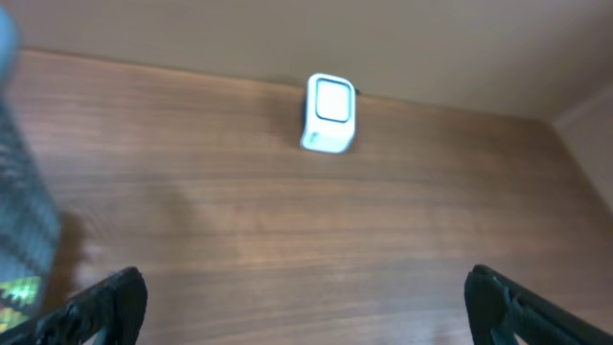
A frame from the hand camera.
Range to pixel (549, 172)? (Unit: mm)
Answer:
roughly 799 mm
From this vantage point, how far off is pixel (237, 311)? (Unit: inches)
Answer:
roughly 16.2 in
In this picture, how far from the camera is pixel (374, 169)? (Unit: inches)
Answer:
roughly 24.4 in
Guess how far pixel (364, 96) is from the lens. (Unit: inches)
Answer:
roughly 28.7 in
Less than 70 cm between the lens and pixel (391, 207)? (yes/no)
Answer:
yes
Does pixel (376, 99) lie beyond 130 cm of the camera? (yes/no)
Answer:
no
